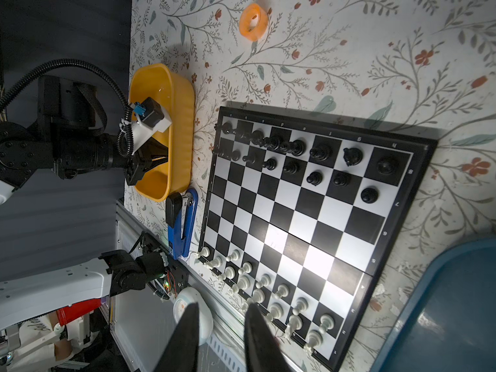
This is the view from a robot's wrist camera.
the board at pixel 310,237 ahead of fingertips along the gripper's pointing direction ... 16.8 cm.
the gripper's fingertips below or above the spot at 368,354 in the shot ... Above.
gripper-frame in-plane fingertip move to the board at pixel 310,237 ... Right 11.7 cm, down 9.2 cm.
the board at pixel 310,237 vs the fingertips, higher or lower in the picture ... Higher.
